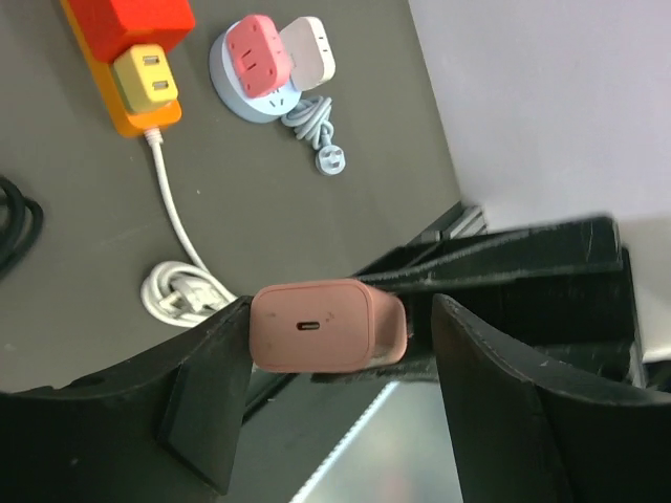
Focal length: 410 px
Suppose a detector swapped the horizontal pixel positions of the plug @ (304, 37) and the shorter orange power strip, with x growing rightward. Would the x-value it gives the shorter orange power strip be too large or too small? too large
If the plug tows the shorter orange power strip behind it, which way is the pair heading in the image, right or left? right
